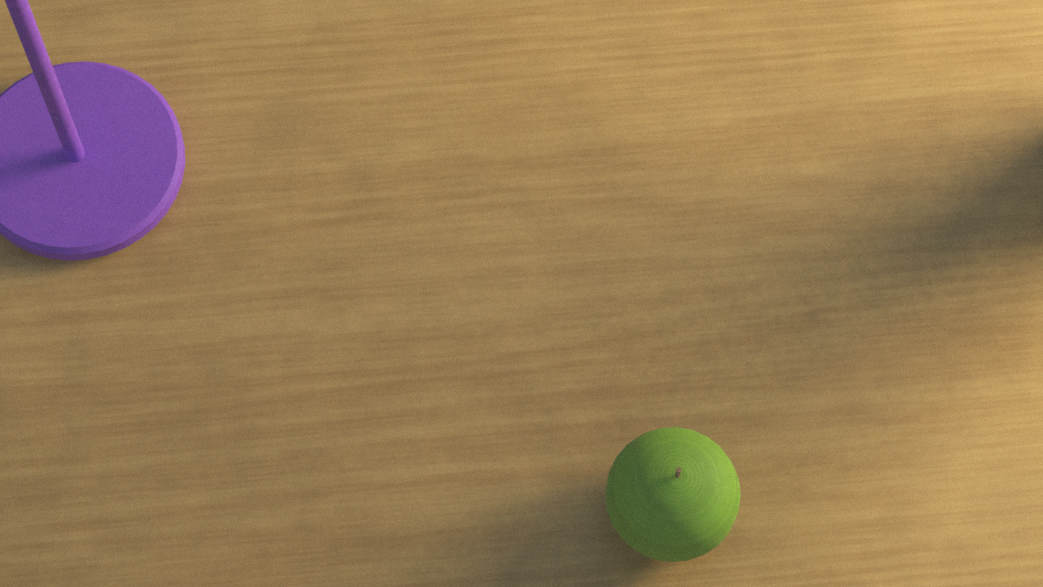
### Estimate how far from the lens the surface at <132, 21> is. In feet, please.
About 4.4ft.

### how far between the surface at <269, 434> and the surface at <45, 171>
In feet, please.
0.6ft or so.

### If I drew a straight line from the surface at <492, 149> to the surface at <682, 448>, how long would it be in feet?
It comes to 0.7ft.

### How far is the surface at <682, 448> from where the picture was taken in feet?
It's 3.9ft away.

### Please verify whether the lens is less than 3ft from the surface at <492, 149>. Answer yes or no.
No.

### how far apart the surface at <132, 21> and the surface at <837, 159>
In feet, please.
I get 1.3ft.

